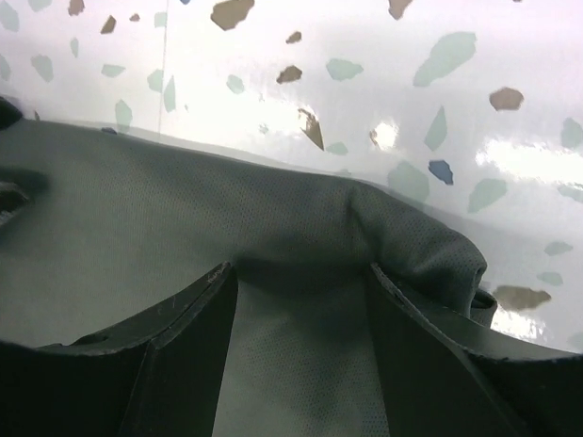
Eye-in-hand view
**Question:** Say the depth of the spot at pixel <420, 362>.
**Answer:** approximately 8.0 cm

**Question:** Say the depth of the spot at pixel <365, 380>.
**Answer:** approximately 14.5 cm

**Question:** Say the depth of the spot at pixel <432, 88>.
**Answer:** approximately 13.3 cm

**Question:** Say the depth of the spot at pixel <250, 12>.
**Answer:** approximately 15.0 cm

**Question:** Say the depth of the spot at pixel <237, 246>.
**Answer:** approximately 15.6 cm

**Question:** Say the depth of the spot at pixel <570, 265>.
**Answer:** approximately 12.9 cm

